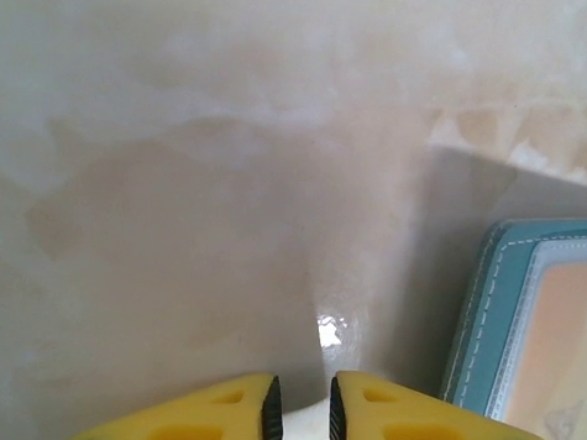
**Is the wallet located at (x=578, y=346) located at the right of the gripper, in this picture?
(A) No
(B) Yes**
B

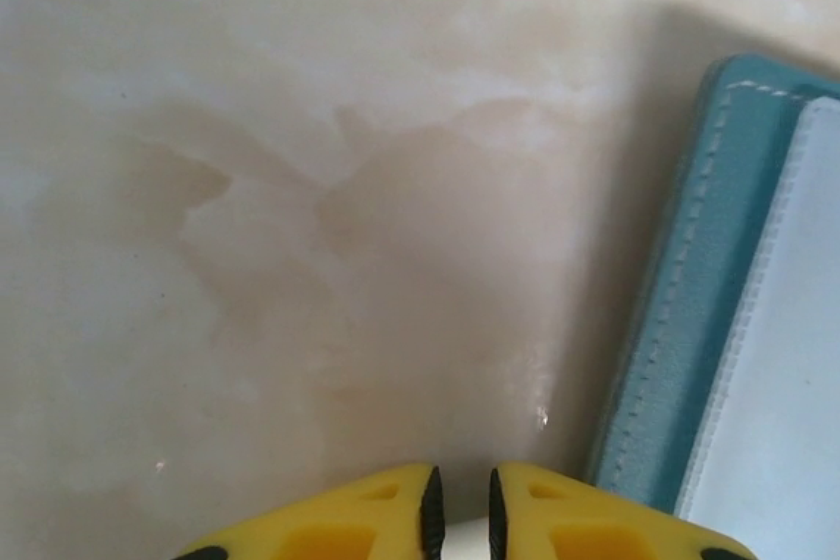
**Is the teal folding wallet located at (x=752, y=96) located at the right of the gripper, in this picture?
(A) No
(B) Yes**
B

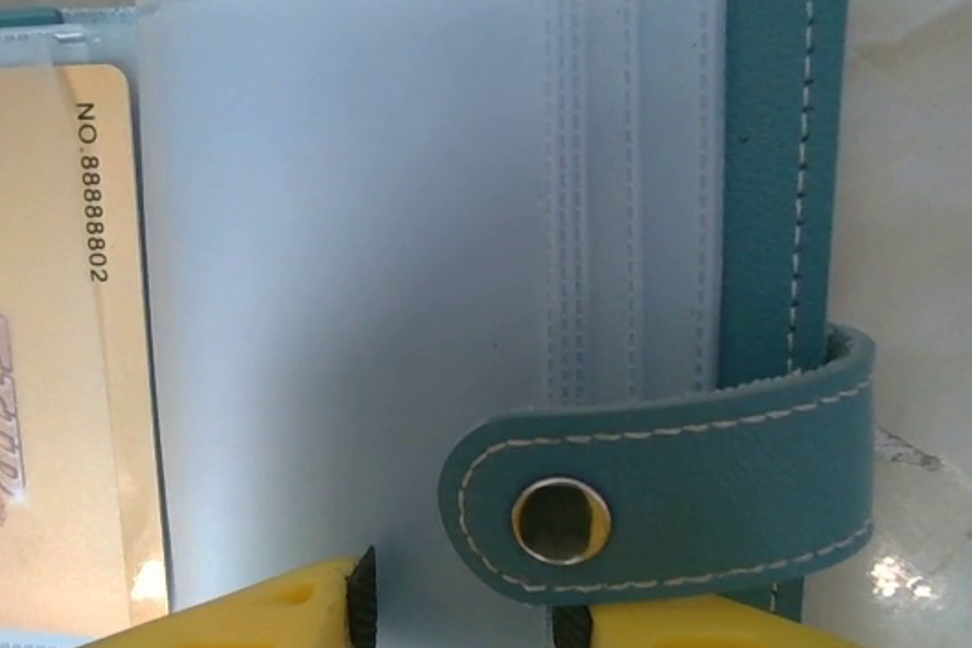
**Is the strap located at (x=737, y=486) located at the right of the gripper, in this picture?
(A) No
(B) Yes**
B

